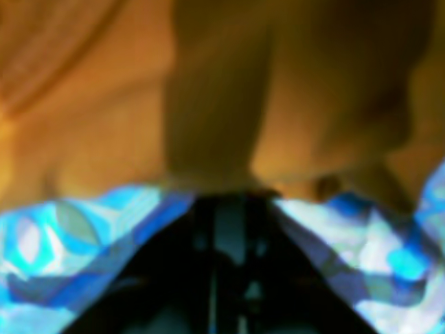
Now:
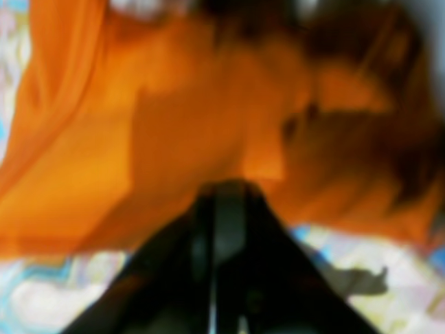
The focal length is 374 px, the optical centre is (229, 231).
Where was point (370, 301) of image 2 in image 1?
hidden
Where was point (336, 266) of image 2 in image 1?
hidden
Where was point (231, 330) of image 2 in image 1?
on the gripper
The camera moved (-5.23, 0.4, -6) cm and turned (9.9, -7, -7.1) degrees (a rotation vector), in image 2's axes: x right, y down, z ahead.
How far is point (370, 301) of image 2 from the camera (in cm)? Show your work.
In image 1: hidden, so can't triangulate
Estimated depth: about 18.5 cm
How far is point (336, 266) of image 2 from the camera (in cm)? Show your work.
In image 1: hidden, so can't triangulate
Estimated depth: about 18.6 cm
